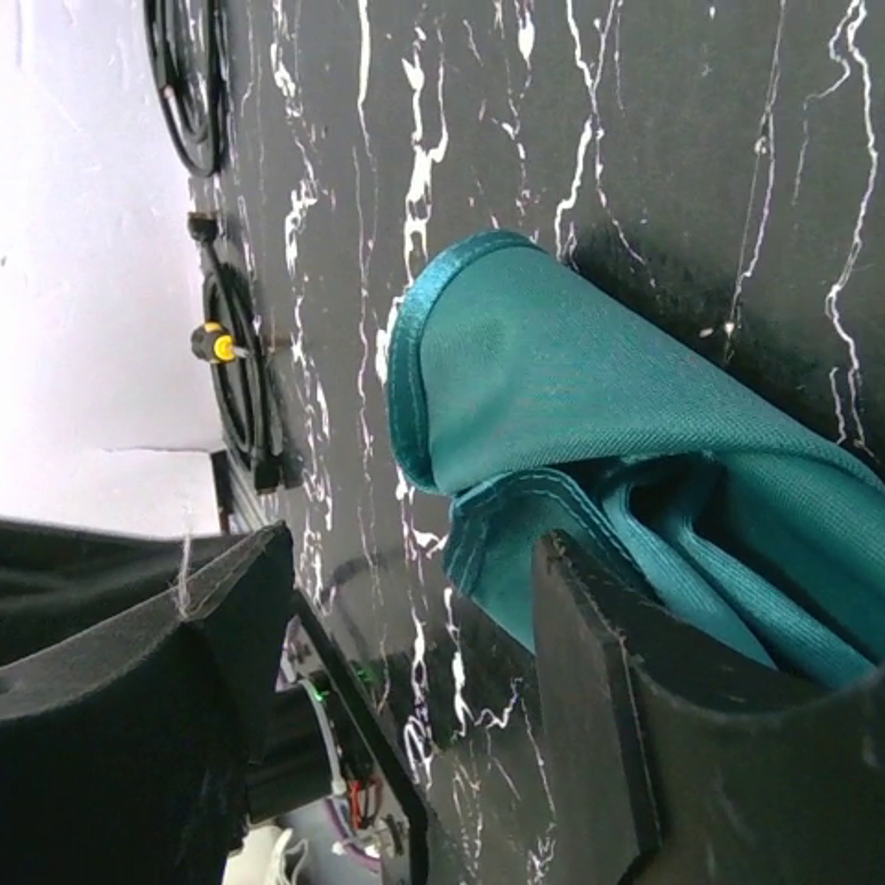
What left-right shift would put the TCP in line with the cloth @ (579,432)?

right by 3.0 centimetres

